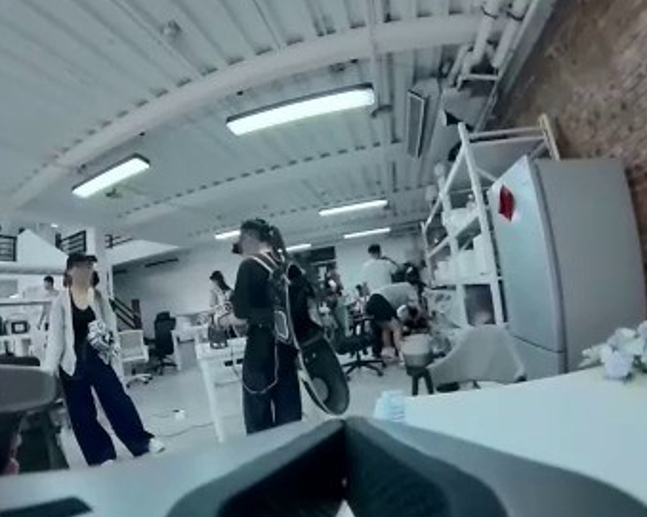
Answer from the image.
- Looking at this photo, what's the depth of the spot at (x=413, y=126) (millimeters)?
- Somewhere near 2799 mm.
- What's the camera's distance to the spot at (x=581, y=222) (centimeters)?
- That's 96.2 cm.
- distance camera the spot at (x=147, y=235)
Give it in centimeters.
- Its depth is about 475.1 cm.
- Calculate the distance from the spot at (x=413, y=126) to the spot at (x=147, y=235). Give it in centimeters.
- It's about 457.7 cm.
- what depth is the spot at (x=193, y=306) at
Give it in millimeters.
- That's 4705 mm.
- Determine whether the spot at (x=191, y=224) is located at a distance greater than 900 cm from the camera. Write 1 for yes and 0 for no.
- 0
